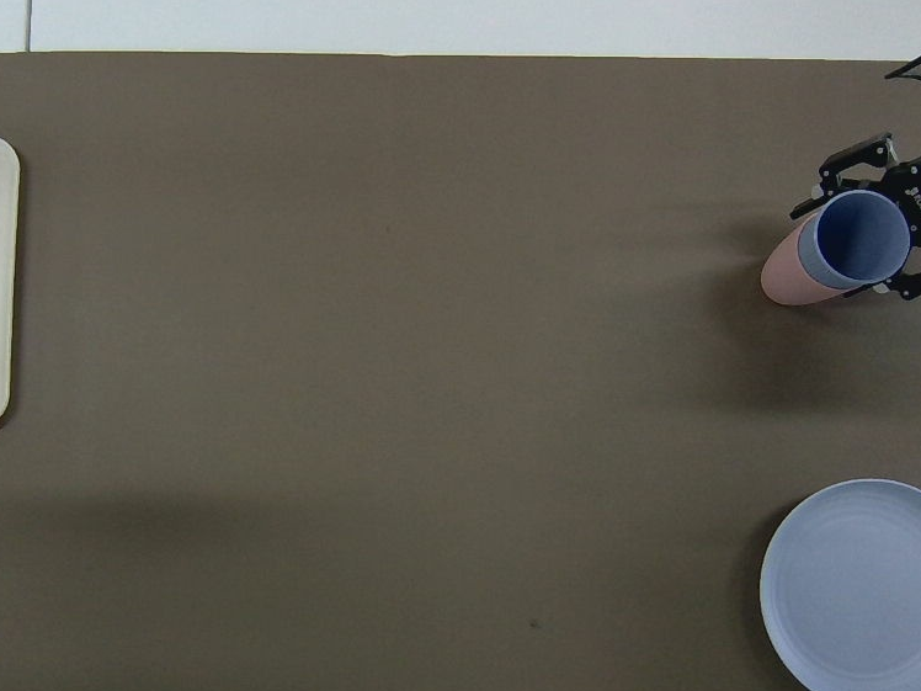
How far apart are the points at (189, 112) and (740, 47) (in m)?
0.59
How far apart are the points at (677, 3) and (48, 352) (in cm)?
76.5
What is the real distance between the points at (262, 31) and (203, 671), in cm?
66.9
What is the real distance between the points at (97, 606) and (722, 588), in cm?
62.2
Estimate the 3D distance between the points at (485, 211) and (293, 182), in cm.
20.4
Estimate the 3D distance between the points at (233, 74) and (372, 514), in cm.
48.7
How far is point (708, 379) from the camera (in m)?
0.86
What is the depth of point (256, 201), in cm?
88.6
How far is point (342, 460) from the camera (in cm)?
85.1
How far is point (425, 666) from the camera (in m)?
0.83
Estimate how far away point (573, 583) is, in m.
0.84
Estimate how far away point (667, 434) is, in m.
0.85
